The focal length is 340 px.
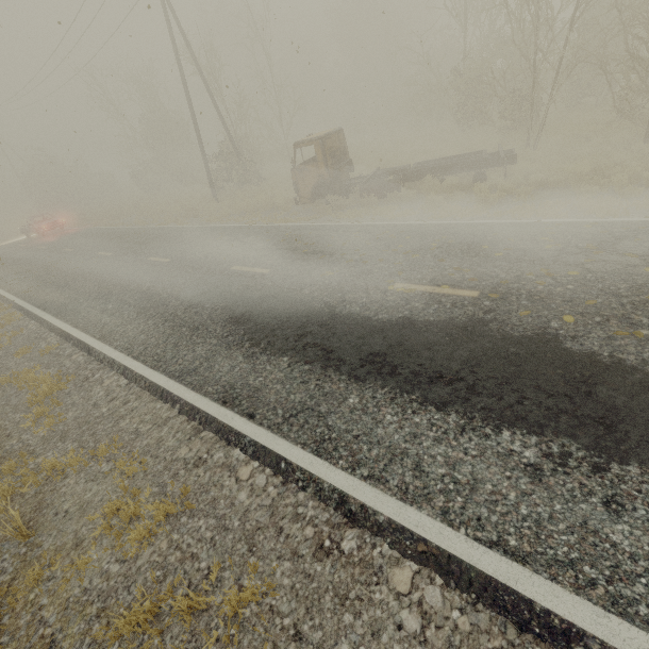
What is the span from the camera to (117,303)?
9.32m

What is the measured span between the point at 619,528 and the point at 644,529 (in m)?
0.15

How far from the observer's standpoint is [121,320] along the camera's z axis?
8277mm

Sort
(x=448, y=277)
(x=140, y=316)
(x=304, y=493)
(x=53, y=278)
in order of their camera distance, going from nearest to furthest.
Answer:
1. (x=304, y=493)
2. (x=448, y=277)
3. (x=140, y=316)
4. (x=53, y=278)

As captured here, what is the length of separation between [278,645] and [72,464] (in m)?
3.87

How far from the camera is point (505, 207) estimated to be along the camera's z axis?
907cm

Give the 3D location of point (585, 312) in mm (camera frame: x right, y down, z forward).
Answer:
(3450, -163, 4425)

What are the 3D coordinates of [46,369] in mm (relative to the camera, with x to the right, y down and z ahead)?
(-6034, 980, 7515)

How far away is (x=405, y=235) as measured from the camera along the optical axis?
848 cm

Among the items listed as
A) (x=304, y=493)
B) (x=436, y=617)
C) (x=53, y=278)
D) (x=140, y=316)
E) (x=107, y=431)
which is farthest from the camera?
(x=53, y=278)

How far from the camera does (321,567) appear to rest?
2.96m

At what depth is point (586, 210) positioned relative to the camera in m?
7.67

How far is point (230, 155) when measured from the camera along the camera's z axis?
22.5 meters

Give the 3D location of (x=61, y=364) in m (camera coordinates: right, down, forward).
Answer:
(-5.75, 0.87, 7.56)

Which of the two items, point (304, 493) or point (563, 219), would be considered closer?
point (304, 493)

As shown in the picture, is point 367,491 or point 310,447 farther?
point 310,447

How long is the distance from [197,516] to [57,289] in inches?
472

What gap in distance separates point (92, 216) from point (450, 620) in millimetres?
34579

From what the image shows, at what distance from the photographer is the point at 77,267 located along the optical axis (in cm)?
1396

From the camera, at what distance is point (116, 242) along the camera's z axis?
1684 cm

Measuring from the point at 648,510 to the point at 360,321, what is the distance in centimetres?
385

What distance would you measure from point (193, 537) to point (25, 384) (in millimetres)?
6178

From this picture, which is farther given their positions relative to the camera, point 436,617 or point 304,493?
point 304,493
